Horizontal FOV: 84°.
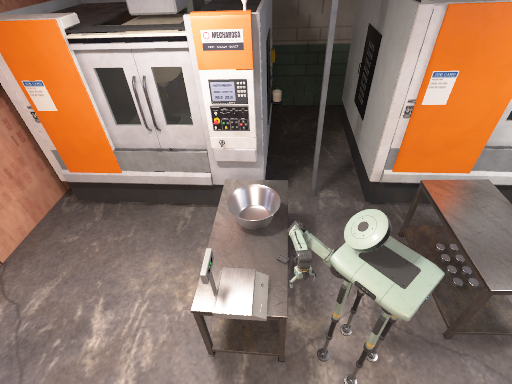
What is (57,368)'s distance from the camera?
2.30m

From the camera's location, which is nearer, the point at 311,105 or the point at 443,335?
the point at 443,335

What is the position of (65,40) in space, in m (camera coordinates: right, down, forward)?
(-1.611, -1.282, 2.415)

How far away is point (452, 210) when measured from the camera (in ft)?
7.85

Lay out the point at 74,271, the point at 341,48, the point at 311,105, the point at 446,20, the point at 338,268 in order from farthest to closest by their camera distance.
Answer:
the point at 311,105 → the point at 341,48 → the point at 74,271 → the point at 446,20 → the point at 338,268

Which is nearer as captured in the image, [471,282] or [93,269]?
[471,282]

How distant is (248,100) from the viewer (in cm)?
254.1

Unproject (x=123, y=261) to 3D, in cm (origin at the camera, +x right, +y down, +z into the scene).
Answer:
(-142.7, 74.8, 307.4)

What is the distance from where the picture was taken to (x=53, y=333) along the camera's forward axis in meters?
2.52

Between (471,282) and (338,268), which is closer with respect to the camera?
(338,268)

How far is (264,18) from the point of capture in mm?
2681

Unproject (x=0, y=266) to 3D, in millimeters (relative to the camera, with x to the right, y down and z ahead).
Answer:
(-2760, 805, 3084)

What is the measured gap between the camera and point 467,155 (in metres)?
2.91

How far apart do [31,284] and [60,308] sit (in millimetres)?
512

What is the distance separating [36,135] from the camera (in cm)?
308.6

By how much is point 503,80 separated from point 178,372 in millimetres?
3601

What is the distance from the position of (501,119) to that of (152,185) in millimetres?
3723

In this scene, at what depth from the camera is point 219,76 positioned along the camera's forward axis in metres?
2.42

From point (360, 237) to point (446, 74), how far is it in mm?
1903

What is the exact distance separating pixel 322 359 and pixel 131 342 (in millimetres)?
1597

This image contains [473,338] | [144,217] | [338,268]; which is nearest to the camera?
[338,268]

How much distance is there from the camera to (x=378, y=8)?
310.7cm

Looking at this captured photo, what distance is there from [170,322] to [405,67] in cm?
302.5
